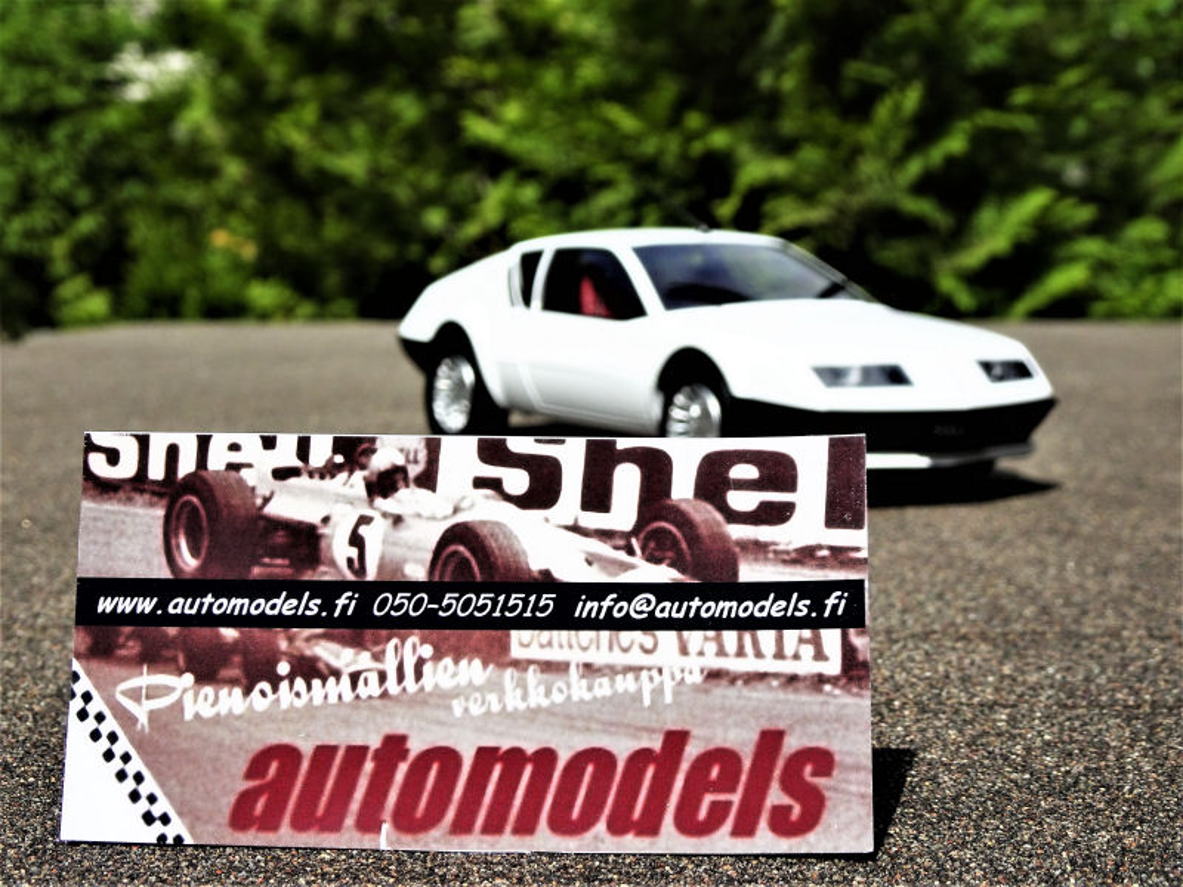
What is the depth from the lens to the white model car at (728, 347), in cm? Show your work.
Edges: (398, 331), (1050, 380)
Physical size across the line of sight: about 19.4 cm
Apparent size = sqrt((1050 - 398)^2 + (380 - 331)^2) = 654 px
Focal length: about 2050 px
Distance = focal length * physical size / apparent size = 2050 * 19.4 / 654 = 60.8 cm
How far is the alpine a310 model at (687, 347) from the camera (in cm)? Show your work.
Edges: (398, 331), (1050, 380)
Physical size across the line of sight: about 19.4 cm
Apparent size = sqrt((1050 - 398)^2 + (380 - 331)^2) = 654 px
Distance = focal length * physical size / apparent size = 2050 * 19.4 / 654 = 60.8 cm
